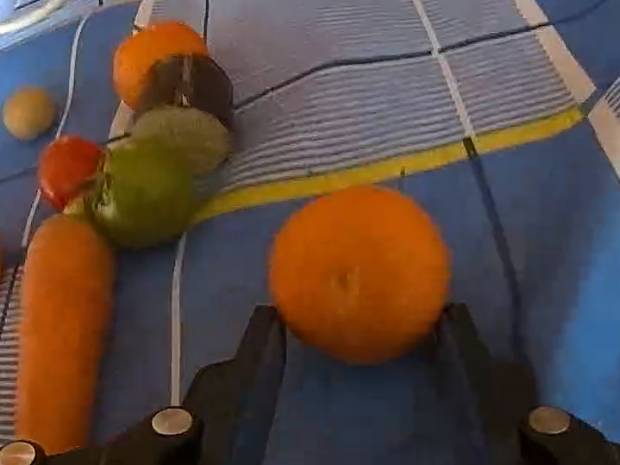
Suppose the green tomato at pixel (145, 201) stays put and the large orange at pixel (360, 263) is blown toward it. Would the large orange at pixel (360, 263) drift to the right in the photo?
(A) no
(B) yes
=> A
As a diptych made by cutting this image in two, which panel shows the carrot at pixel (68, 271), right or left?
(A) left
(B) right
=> A
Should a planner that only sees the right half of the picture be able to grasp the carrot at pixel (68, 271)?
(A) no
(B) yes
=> A
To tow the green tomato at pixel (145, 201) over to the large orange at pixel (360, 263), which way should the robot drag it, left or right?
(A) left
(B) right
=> B
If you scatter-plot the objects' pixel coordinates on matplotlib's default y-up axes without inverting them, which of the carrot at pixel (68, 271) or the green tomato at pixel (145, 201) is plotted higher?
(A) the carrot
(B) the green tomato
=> A
